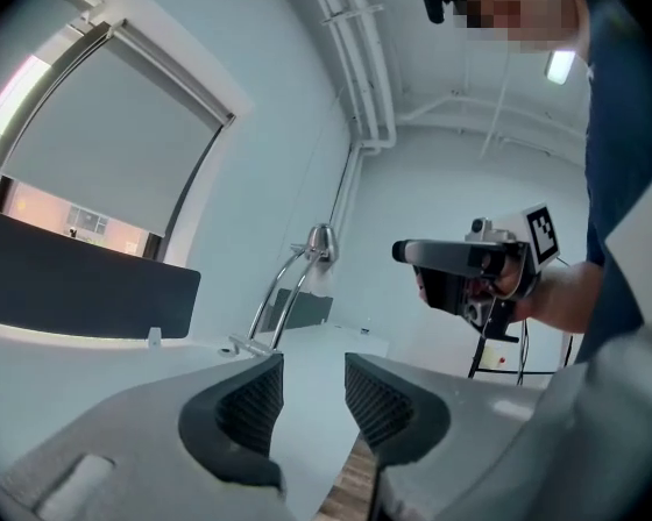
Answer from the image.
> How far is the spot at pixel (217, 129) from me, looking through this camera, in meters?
Around 0.677 meters.
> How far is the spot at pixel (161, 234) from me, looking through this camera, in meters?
Around 0.576 meters.
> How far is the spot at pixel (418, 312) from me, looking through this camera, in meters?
Around 1.458 meters.
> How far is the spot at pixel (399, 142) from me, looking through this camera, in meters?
Around 1.955 meters.
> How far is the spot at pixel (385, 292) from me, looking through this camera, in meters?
Around 1.588 meters.
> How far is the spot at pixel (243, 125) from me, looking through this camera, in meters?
Around 0.632 meters.
